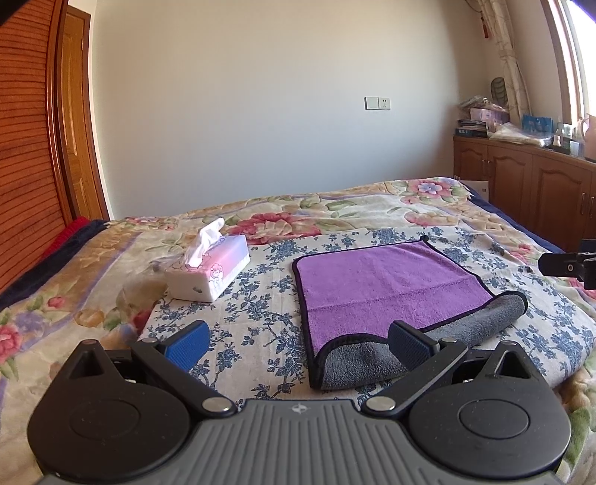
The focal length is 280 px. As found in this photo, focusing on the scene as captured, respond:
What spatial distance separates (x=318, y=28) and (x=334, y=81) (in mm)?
380

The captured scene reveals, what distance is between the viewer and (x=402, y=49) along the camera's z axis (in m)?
1.334

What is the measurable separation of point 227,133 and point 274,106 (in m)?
0.325

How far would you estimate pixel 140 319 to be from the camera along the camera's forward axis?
41.1 cm

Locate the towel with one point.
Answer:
(387, 283)

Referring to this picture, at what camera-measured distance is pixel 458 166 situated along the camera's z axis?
5.333ft

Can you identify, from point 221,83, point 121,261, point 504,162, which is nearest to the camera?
point 121,261

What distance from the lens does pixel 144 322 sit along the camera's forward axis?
40.0 cm

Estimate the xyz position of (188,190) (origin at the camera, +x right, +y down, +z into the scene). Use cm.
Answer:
(-71.9, -43.1, 164.3)

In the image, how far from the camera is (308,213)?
846 millimetres

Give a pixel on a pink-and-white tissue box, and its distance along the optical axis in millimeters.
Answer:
(212, 270), 404 millimeters

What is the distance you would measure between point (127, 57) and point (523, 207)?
2.516 meters

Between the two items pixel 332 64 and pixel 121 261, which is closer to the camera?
pixel 121 261

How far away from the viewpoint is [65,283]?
46.9 centimetres

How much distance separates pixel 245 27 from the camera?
4.009ft

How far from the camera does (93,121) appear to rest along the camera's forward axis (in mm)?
1311

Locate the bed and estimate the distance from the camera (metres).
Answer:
[93,298], 0.454 metres

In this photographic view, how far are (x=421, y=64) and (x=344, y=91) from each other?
605 mm

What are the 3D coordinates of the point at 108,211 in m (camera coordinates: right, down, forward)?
(-1.338, -0.324, 1.579)

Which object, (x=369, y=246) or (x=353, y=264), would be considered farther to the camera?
(x=369, y=246)
